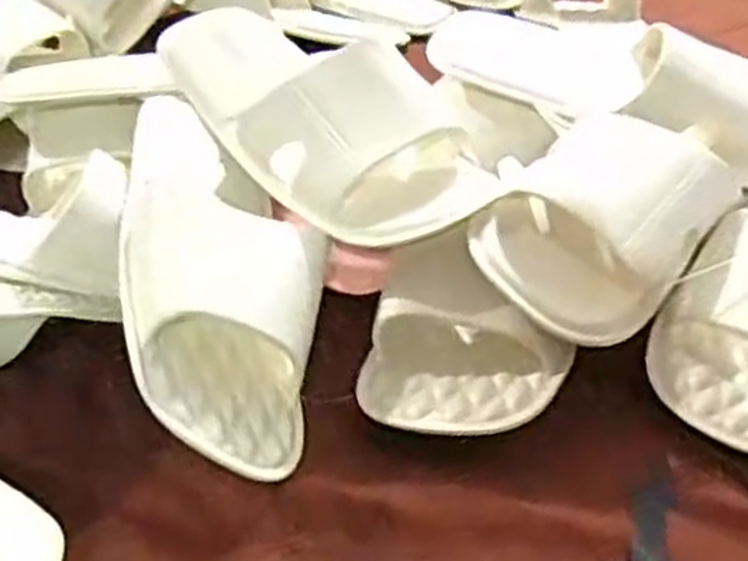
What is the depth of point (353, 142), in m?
0.568
